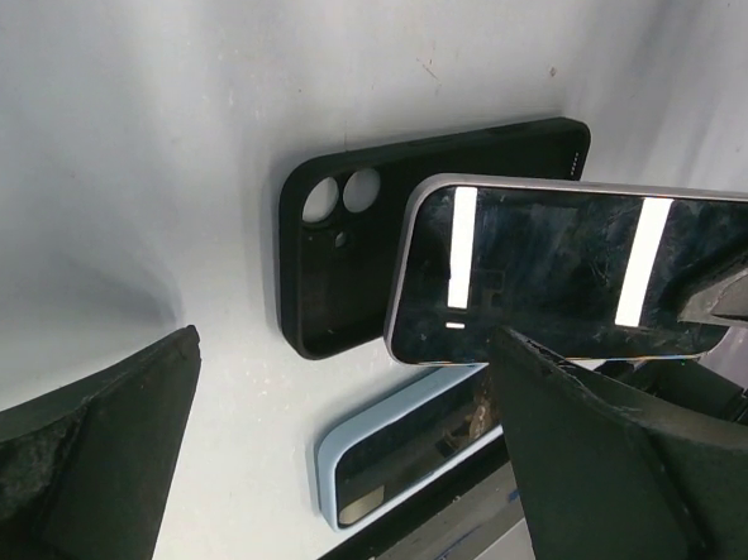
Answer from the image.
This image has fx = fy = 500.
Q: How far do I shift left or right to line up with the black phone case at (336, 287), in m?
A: Left 0.002 m.
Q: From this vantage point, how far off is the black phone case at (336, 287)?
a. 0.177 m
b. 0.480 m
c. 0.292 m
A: a
